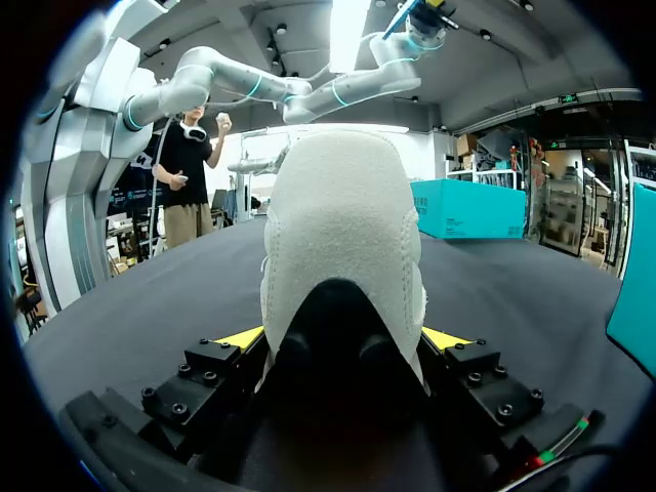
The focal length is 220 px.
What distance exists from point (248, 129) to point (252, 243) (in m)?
5.272

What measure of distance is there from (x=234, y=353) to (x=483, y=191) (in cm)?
54.8

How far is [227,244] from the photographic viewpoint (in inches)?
17.46

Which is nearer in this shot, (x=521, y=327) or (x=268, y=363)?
(x=268, y=363)

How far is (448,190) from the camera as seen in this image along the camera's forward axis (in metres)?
0.422

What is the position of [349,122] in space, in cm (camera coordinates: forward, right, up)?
(437.1, 11.1, 302.0)

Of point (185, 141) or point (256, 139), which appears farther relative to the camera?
point (256, 139)

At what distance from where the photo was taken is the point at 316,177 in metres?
0.078

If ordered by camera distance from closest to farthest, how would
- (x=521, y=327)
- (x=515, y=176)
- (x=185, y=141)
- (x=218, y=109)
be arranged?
(x=521, y=327) < (x=185, y=141) < (x=515, y=176) < (x=218, y=109)

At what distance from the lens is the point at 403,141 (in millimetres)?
4580

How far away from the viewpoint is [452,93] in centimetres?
338.8

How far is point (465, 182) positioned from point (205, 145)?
1448 millimetres

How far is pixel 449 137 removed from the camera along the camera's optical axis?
441.3 cm

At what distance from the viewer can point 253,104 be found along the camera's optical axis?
4083 millimetres

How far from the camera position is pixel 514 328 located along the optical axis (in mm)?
128

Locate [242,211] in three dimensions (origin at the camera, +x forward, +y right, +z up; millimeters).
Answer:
(2091, -1086, 433)

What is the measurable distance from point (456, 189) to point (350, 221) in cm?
44.7

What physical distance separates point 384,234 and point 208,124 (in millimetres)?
6325

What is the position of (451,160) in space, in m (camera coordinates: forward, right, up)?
(4.475, 2.628, 2.252)

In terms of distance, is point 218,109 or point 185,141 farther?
point 218,109

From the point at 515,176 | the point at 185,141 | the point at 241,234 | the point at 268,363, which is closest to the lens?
the point at 268,363

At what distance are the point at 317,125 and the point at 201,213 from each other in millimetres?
4127

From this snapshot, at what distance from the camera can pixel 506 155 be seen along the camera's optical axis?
2.339 meters
